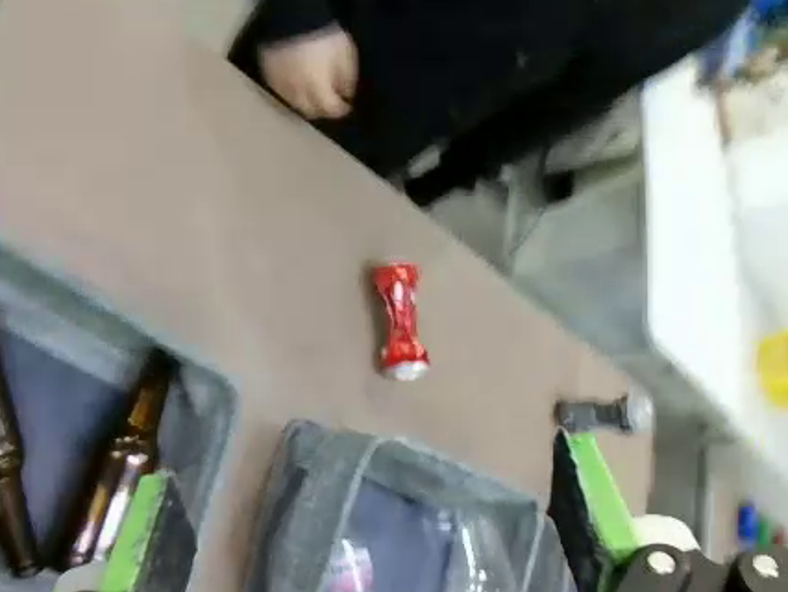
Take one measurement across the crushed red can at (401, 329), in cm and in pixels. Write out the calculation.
Real size: about 12.3 cm
Opposite edges: (397, 263), (405, 379)
Size in the image = sqrt((405 - 397)^2 + (379 - 263)^2) = 116 px
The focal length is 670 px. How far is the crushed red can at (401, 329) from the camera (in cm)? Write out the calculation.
Depth = focal length * real size / size in the image = 670 * 12.3 / 116 = 71.0 cm
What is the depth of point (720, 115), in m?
2.124
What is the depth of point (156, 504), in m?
0.123
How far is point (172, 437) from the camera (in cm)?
53.0
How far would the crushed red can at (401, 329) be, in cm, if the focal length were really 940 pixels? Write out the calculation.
Depth = focal length * real size / size in the image = 940 * 12.3 / 116 = 99.7 cm
